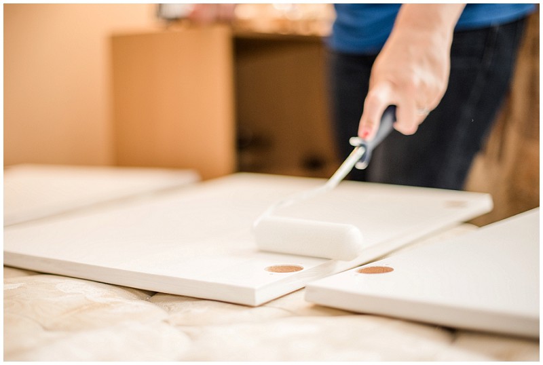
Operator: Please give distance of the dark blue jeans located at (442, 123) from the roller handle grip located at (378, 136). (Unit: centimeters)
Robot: 36.5
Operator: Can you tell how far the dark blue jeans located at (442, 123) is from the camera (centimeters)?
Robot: 157.0
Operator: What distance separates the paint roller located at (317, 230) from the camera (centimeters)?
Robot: 106.7
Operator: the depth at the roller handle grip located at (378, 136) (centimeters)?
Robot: 123.4
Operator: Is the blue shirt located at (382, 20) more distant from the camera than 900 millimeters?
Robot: Yes.
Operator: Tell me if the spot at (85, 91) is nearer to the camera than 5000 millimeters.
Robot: Yes.
